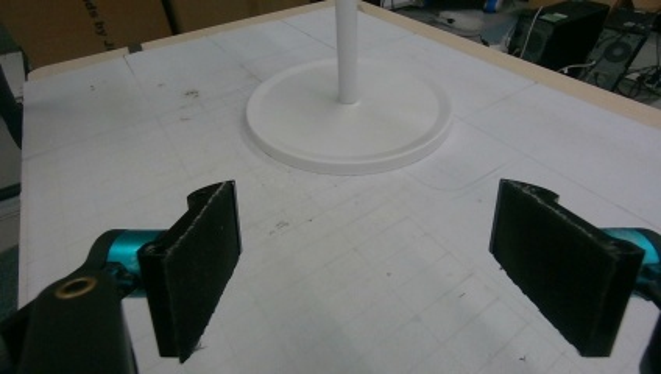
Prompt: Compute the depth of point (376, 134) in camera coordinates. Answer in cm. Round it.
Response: The camera is 30 centimeters from point (376, 134).

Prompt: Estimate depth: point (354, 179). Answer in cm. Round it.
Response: 28 centimeters, roughly.

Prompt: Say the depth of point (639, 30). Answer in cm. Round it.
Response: Looks like 137 centimeters.

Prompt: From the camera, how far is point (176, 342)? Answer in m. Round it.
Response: It's 0.07 meters away.

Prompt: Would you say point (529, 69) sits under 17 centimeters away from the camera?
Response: no

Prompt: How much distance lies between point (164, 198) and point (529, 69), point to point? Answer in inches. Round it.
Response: Approximately 17 inches.

